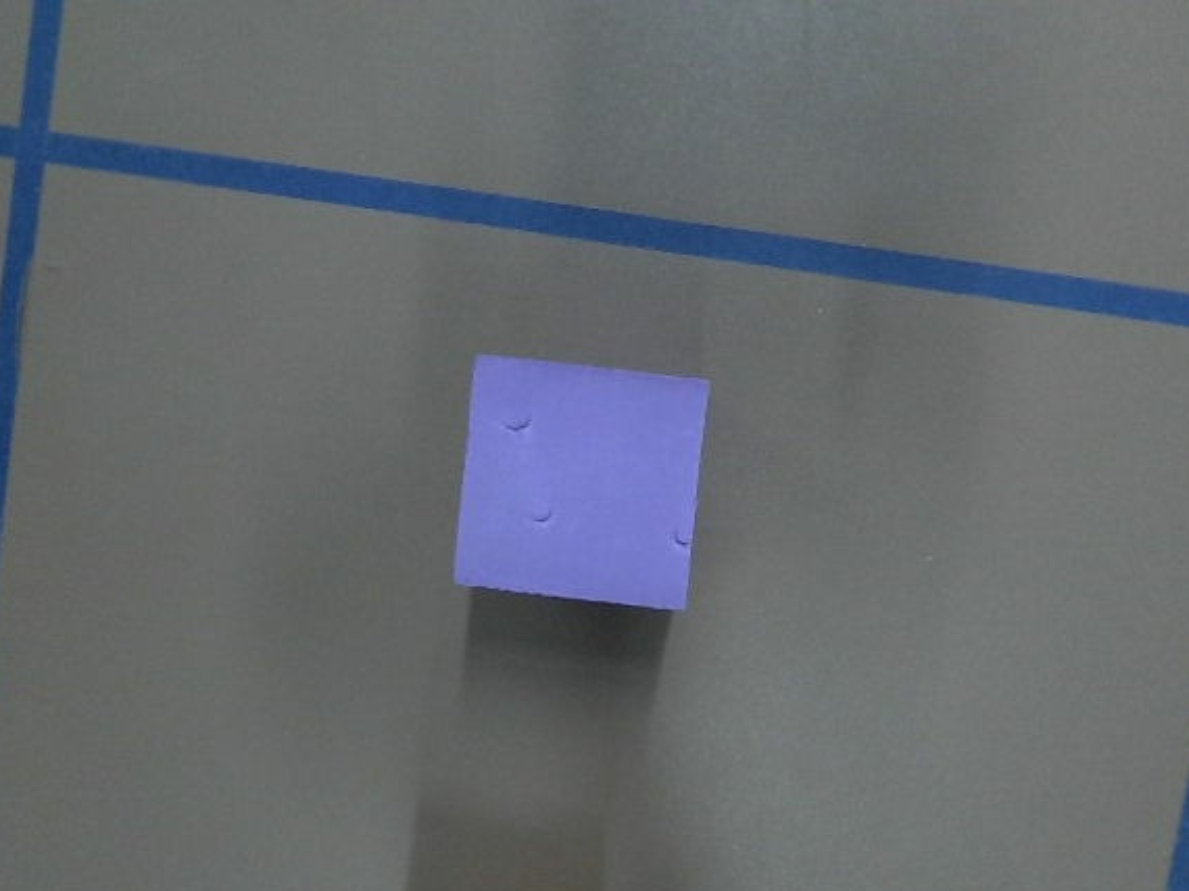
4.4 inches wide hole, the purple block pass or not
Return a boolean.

true

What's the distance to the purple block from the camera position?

9.8 inches

